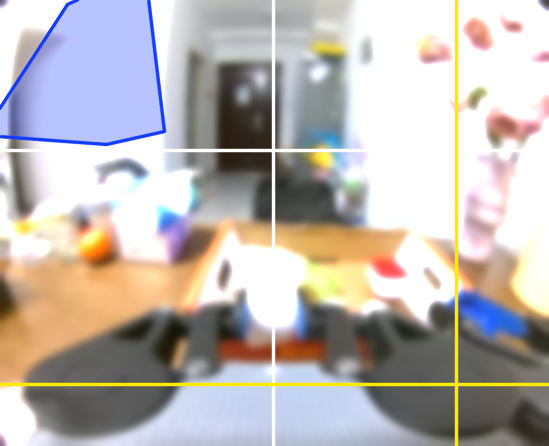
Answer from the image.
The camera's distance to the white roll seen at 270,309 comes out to 0.12m.
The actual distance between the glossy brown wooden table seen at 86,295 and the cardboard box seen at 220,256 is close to 0.23m.
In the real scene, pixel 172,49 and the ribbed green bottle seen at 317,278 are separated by 3.04m, point to point.
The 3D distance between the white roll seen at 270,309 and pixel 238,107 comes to 4.70m.
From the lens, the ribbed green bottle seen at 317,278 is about 0.35m away.
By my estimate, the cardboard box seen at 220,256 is 0.33m from the camera.
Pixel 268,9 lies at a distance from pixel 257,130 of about 2.21m.
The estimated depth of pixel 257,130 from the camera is 4.40m.
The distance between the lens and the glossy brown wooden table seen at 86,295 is 0.31m.
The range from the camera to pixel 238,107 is 4.22m.
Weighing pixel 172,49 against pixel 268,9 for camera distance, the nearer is pixel 172,49.
